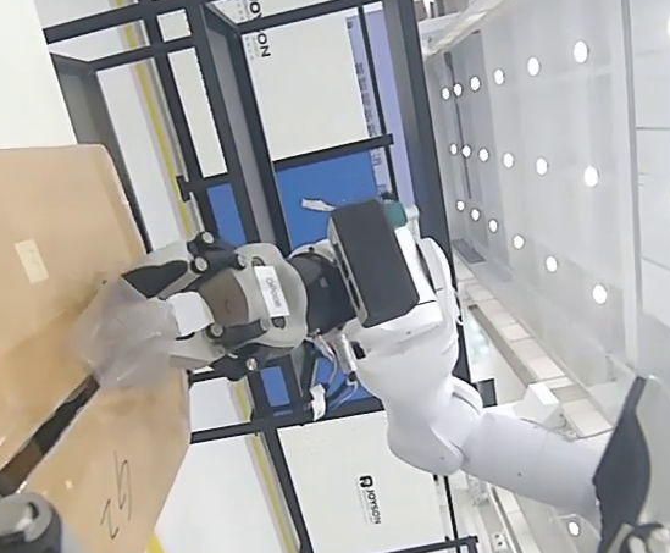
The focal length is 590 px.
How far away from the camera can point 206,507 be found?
255.4 centimetres

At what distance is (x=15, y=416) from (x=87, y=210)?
165 mm

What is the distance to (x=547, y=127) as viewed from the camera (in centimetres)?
600.0

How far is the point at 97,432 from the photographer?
29.5 centimetres

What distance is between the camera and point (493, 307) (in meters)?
6.205

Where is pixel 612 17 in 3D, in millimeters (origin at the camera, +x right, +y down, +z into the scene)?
(2289, -2132, 5012)

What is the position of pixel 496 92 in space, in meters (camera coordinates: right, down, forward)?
(1.652, -1.876, 6.223)

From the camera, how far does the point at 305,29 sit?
113.77 inches

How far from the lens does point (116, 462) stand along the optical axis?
0.312 metres

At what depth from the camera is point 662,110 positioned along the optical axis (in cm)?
477.5

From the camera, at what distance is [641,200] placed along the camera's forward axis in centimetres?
507.7

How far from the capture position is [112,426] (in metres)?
0.315

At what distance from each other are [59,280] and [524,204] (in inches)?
251.34

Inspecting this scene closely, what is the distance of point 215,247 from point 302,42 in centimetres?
275.5

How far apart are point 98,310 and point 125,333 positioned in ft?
0.063

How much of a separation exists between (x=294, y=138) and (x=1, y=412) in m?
2.913

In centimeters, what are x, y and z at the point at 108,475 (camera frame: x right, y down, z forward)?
(-12.0, 10.4, 29.6)

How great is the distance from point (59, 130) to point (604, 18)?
553.9cm
